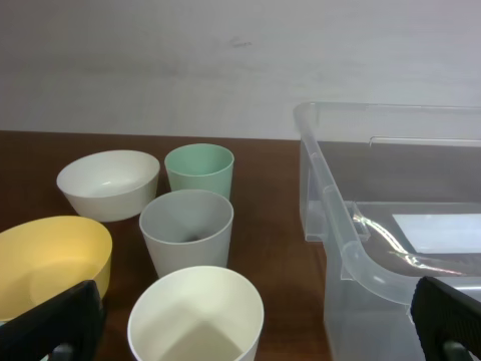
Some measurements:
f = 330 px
Is the container near (442, 186) or the white cup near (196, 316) located closer to the gripper's fingertips? The white cup
Are the jaws located left of the white bowl near (107, 184) in this frame? No
Which way does the white cup have to go in the picture to reach the white bowl near (107, 184)? Up or down? Up
If the white bowl near (107, 184) is the reference, is the white cup farther from the camera or closer? Closer
